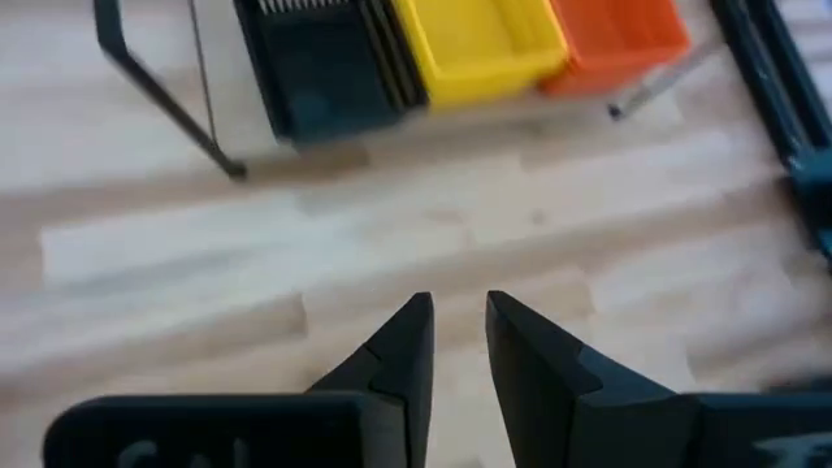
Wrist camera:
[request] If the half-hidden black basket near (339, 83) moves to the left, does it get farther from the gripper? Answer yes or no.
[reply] yes
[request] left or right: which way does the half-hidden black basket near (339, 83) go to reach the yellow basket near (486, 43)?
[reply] right
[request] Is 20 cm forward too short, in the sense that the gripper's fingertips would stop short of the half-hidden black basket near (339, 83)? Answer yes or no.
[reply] yes
